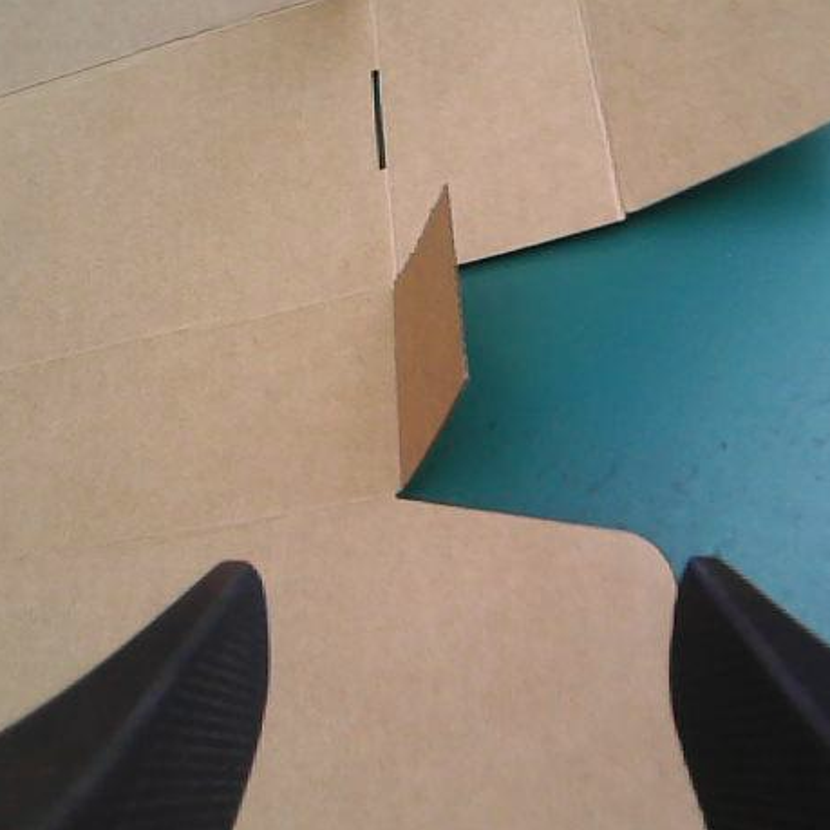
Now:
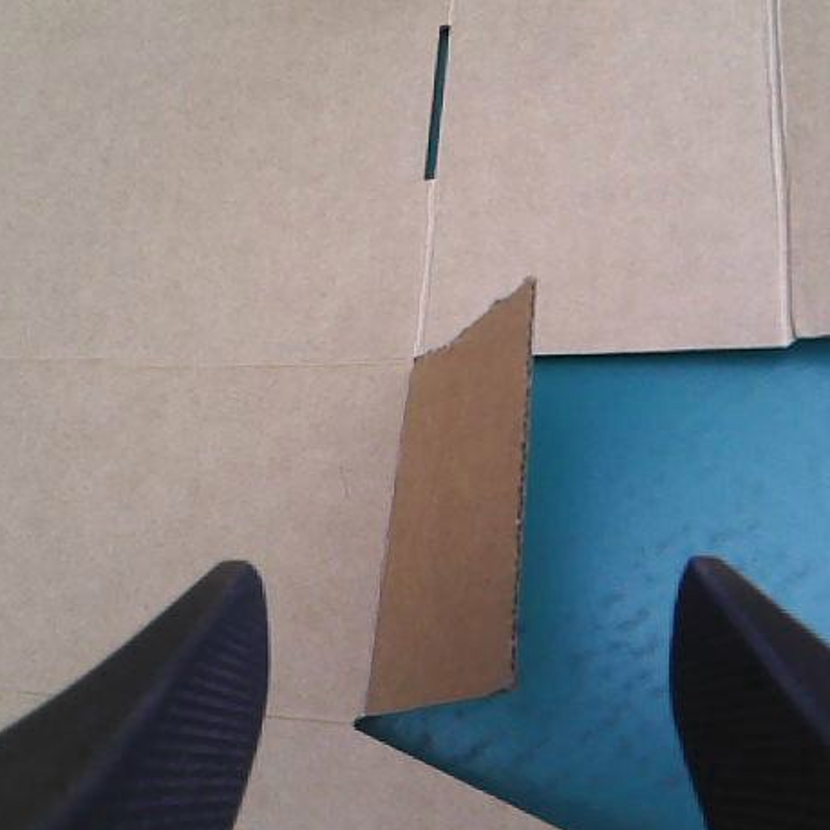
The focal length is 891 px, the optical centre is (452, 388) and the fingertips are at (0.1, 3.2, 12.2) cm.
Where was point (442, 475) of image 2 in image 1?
[420, 325]
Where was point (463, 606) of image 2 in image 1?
[440, 371]
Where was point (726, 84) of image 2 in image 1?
[560, 70]
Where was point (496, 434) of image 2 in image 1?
[445, 293]
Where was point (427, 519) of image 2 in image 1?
[416, 354]
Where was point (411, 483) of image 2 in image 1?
[404, 347]
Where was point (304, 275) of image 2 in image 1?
[311, 246]
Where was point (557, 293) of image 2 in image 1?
[478, 219]
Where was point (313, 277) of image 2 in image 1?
[318, 246]
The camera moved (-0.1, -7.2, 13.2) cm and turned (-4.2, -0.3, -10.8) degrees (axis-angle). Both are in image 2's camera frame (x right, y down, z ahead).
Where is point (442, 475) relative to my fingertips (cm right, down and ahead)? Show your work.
In image 1: (420, 325)
Lens distortion: small
Corrected for the turn = (420, 325) rotated by (4.2, 0.3, 10.8) degrees = (443, 255)
Shift in y = 255 - 475 = -220 px
Pixels from centre = 255 - 388 = -133 px
Depth = (focal length × move down - pixels from centre × move ahead) / shift = (891 × (-7.2) - (-133) × 13.2) / (-220) = (-6415.2 - (-1755.6)) / (-220) = -4659.6 / (-220) = 21.2 cm
Right of the camera = (x - centre x) × depth / focal length = (442 - 452) × 21.2 / 891 = -0.2 cm
Down from the camera = (y - centre y) × depth / focal length = (475 - 388) × 21.2 / 891 = 2.1 cm
Offset = (right, down, depth) - fingertips = (-0.2, 2.1, 21.2) - (0.1, 3.2, 12.2) = (-0.3, -1.1, 9.0) cm
If I closed now, would that point be between the fingertips? no
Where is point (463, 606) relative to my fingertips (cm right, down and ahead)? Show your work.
In image 1: (440, 371)
Lens distortion: small
Corrected for the turn = (440, 371) rotated by (4.2, 0.3, 10.8) degrees = (454, 304)
Shift in y = 304 - 606 = -302 px
Pixels from centre = 304 - 388 = -84 px
Depth = (focal length × move down - pixels from centre × move ahead) / shift = (891 × (-7.2) - (-84) × 13.2) / (-302) = (-6415.2 - (-1108.8)) / (-302) = -5306.4 / (-302) = 17.6 cm
Right of the camera = (x - centre x) × depth / focal length = (463 - 452) × 17.6 / 891 = 0.2 cm
Down from the camera = (y - centre y) × depth / focal length = (606 - 388) × 17.6 / 891 = 4.3 cm
Offset = (right, down, depth) - fingertips = (0.2, 4.3, 17.6) - (0.1, 3.2, 12.2) = (0.1, 1.1, 5.4) cm
If I closed now, would that point be between the fingertips? no
